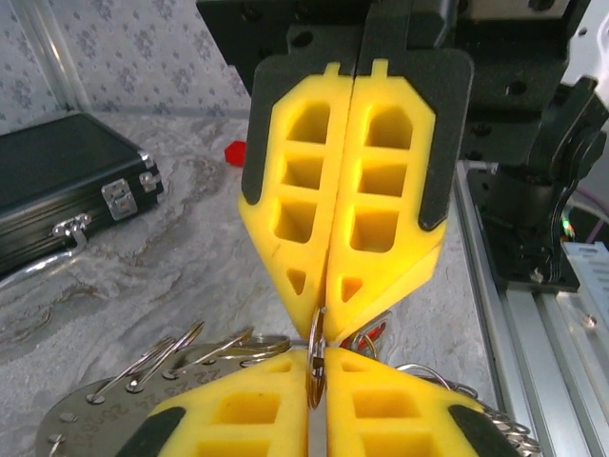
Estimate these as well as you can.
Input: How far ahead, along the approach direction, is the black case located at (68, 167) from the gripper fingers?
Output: 30.7 centimetres
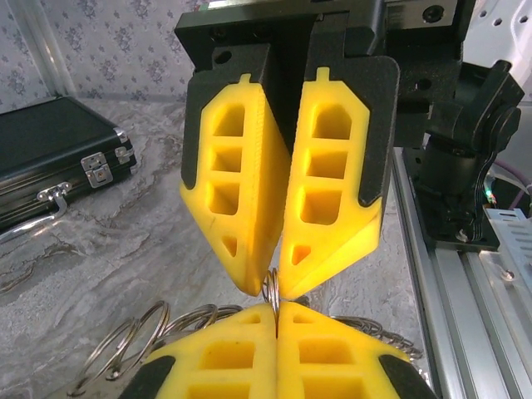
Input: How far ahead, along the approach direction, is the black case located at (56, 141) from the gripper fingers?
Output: 30.8 centimetres
